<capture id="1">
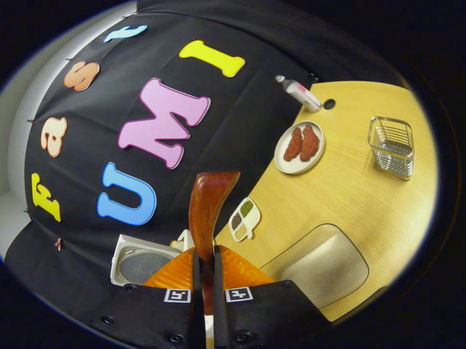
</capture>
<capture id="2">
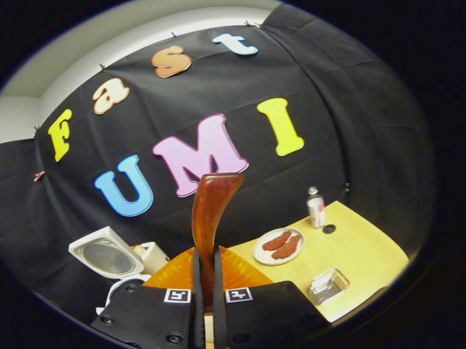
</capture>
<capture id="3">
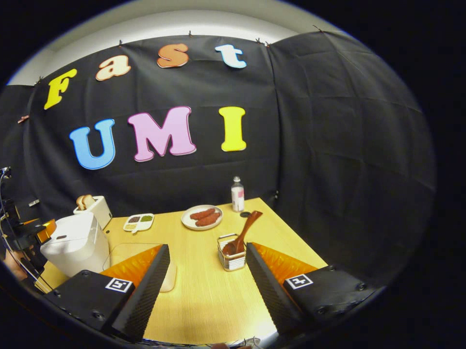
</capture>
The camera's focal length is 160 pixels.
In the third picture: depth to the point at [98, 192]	688 millimeters
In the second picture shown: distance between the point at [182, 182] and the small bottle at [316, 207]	583 millimeters
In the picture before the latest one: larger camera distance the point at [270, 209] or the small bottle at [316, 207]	the point at [270, 209]
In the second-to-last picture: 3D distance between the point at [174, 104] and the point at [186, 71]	233 millimeters
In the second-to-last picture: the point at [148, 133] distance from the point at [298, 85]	851 millimeters
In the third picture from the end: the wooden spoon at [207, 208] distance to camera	97 millimeters
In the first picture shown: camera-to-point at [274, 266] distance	359 millimeters
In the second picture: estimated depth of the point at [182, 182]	692 millimeters
